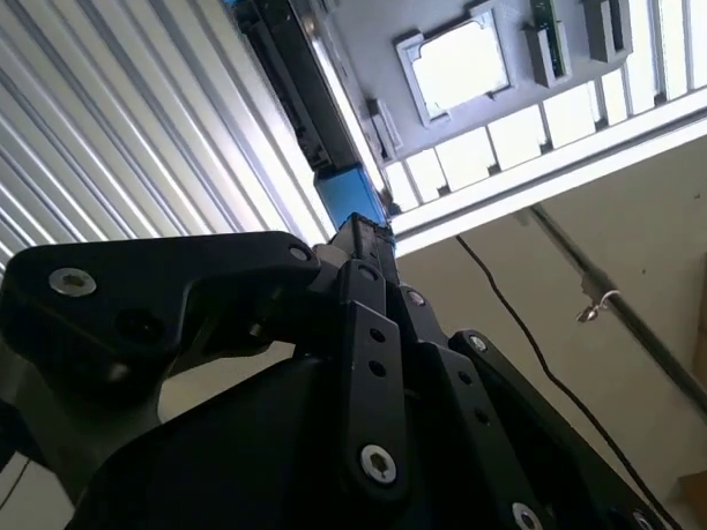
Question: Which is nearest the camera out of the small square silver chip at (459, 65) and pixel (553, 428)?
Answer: pixel (553, 428)

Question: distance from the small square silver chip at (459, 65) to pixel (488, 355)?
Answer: 23 centimeters

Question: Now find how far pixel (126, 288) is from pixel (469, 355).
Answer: 8 centimeters

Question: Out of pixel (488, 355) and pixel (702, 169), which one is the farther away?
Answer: pixel (702, 169)

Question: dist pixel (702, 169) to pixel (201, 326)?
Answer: 145 centimeters

